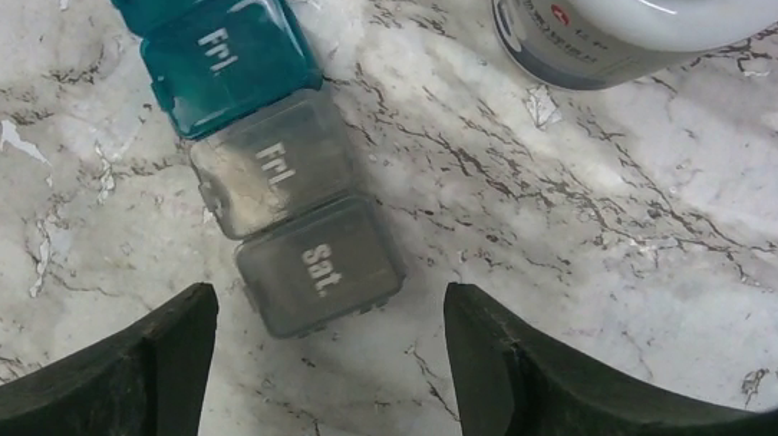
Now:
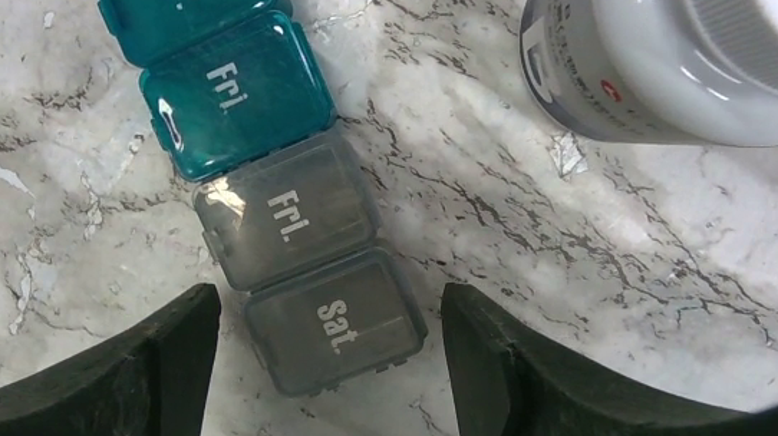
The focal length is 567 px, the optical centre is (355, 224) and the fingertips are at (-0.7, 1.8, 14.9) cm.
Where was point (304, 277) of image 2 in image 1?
[292, 224]
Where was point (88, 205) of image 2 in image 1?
[101, 172]
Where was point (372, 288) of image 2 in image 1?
[354, 232]
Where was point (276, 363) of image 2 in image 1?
[267, 306]
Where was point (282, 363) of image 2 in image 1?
[272, 306]
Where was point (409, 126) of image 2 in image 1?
[395, 86]
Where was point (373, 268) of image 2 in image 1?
[355, 213]
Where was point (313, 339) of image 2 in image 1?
[300, 282]
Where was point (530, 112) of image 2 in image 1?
[506, 68]
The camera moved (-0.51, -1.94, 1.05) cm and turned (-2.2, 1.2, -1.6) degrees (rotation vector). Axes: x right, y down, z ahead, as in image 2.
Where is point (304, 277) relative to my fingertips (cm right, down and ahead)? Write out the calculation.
Same point in image 1: (292, 224)
Lens distortion: small
With the camera's turn undone = (292, 224) rotated by (2.2, -1.2, 1.6) degrees = (280, 200)
Disparity in y = 200 - 277 = -77 px
Pixels from centre = 200 - 224 = -24 px
Depth = (focal length * move down - pixels from centre * move ahead) / disparity = (567 * (-1.94) - (-24) * 1.05) / (-77) = (-1099.98 - (-25.2)) / (-77) = -1074.78 / (-77) = 14.0 cm
Right of the camera = (x - centre x) * depth / focal length = (304 - 355) * 14.0 / 567 = -1.3 cm
Down from the camera = (y - centre y) * depth / focal length = (277 - 224) * 14.0 / 567 = 1.3 cm
Offset = (right, down, depth) - fingertips = (-1.3, 1.3, 14.0) - (-0.7, 1.8, 14.9) = (-0.6, -0.5, -0.9) cm
Would the fingertips close on that exact spot? maybe
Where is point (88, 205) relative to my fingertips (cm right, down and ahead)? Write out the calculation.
Same point in image 1: (101, 172)
Lens distortion: small
With the camera's turn undone = (101, 172) rotated by (2.2, -1.2, 1.6) degrees = (87, 142)
Disparity in y = 142 - 205 = -63 px
Pixels from centre = 142 - 224 = -82 px
Depth = (focal length * move down - pixels from centre * move ahead) / disparity = (567 * (-1.94) - (-82) * 1.05) / (-63) = (-1099.98 - (-86.1)) / (-63) = -1013.88 / (-63) = 16.1 cm
Right of the camera = (x - centre x) * depth / focal length = (88 - 355) * 16.1 / 567 = -7.6 cm
Down from the camera = (y - centre y) * depth / focal length = (205 - 224) * 16.1 / 567 = -0.5 cm
Offset = (right, down, depth) - fingertips = (-7.6, -0.5, 16.1) - (-0.7, 1.8, 14.9) = (-6.9, -2.3, 1.2) cm
Would the fingertips close on that exact spot? no
